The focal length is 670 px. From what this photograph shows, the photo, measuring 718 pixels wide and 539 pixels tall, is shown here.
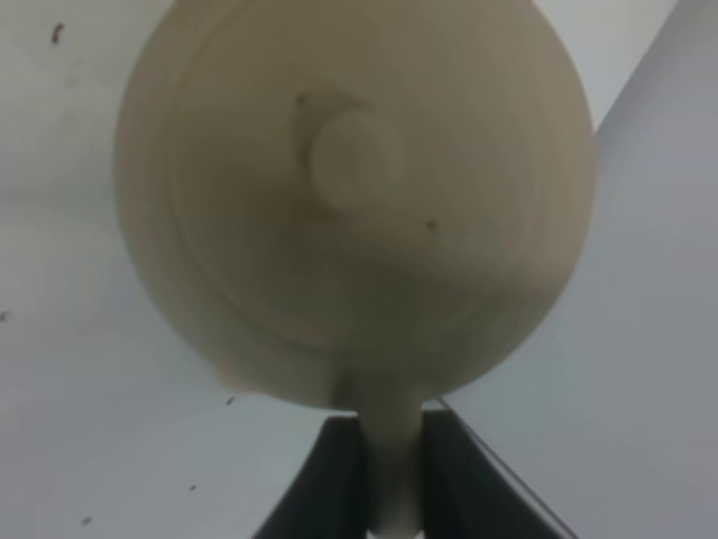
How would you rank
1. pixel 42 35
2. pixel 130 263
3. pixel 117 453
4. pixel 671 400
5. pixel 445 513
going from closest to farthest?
pixel 445 513 → pixel 42 35 → pixel 130 263 → pixel 117 453 → pixel 671 400

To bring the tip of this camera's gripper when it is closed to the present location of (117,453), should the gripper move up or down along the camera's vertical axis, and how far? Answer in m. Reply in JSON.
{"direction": "down", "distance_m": 0.050}

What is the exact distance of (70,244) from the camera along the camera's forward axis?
0.218m

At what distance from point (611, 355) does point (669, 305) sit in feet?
0.174

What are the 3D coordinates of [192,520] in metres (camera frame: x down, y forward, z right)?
(0.142, 0.392, -0.095)

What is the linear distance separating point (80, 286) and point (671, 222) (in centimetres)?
39.4

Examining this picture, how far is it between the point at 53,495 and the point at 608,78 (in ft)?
1.300

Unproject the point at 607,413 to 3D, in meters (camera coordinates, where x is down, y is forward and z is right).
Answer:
(0.101, 0.492, 0.180)

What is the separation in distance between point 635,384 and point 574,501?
0.324ft

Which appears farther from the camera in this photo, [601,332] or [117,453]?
[601,332]

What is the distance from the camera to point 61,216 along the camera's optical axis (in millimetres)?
210

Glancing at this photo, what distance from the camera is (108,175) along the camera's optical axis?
0.212m

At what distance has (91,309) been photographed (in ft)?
0.794

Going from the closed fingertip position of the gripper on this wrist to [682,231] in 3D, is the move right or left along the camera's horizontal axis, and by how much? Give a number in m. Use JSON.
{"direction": "right", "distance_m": 0.217}

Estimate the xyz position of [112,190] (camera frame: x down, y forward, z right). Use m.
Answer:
(-0.026, 0.216, -0.078)

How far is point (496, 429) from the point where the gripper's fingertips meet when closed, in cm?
44.9

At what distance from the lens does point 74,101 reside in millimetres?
191

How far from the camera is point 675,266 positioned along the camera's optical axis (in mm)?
467

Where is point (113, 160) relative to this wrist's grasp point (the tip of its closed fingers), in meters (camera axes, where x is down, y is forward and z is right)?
(-0.065, 0.089, -0.079)

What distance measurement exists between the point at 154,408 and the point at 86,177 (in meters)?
0.130

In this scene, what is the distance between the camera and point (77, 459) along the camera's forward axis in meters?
0.293

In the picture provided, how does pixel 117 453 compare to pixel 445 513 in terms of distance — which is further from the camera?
pixel 117 453

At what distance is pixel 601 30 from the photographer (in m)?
0.397

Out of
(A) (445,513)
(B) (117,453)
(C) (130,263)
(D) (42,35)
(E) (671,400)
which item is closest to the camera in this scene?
(A) (445,513)

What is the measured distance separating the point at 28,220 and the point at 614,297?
16.00 inches

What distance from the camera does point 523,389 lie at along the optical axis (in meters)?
0.533
